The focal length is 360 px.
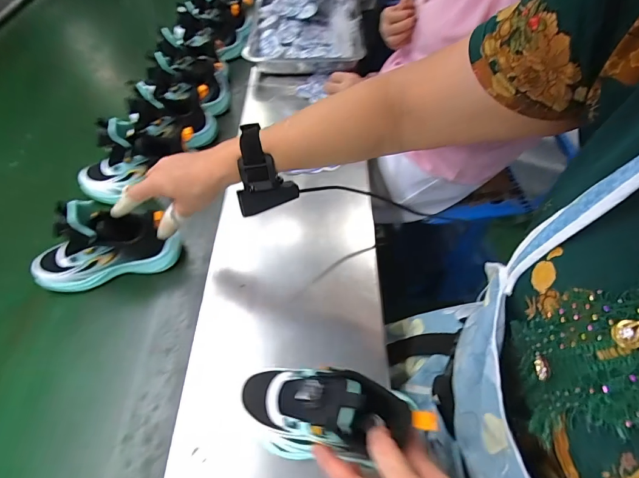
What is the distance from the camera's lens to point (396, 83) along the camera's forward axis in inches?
12.74

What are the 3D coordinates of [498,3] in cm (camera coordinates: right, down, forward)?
(26.0, -34.1, 51.9)

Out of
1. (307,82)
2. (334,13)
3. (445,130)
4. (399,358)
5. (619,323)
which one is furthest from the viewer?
(334,13)

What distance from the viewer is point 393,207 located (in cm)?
73.2

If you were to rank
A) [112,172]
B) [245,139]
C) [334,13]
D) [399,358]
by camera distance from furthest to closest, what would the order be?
[334,13] > [112,172] > [399,358] > [245,139]

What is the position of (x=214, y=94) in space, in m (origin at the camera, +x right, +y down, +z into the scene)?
(-0.199, -0.274, 0.677)

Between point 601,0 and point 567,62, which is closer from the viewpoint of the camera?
point 601,0

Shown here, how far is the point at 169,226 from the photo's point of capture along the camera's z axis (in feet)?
1.363

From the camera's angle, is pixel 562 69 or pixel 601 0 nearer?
pixel 601 0

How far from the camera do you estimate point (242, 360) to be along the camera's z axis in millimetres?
650

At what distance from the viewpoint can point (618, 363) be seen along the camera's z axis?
0.549ft

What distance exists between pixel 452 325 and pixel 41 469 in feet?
2.592

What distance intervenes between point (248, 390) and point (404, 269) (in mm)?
581

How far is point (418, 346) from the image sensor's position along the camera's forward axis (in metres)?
0.490

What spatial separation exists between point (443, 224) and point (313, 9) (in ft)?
1.894

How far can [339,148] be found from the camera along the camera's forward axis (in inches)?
14.11

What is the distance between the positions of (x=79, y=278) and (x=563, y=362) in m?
0.547

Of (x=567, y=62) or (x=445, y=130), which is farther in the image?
(x=445, y=130)

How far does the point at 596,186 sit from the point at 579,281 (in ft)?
0.163

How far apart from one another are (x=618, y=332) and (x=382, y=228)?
605 mm

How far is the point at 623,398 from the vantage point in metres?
0.162

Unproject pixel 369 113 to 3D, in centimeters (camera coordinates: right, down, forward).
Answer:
(4.7, -11.7, 33.3)

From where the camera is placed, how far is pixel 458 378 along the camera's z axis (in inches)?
13.64
